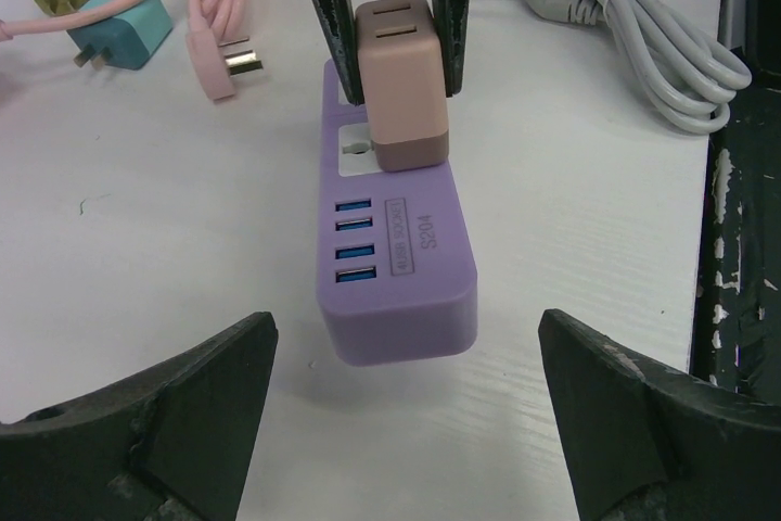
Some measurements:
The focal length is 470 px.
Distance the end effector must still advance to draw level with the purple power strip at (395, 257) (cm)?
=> Approx. 1.2 centimetres.
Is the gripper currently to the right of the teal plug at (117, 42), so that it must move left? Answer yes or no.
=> Yes.
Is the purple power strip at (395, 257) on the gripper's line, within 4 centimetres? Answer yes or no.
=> Yes.
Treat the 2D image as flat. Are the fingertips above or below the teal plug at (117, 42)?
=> Below.
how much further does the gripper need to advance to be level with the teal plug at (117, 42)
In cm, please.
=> Approx. 20.2 centimetres.
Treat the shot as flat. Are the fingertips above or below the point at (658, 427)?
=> Above.
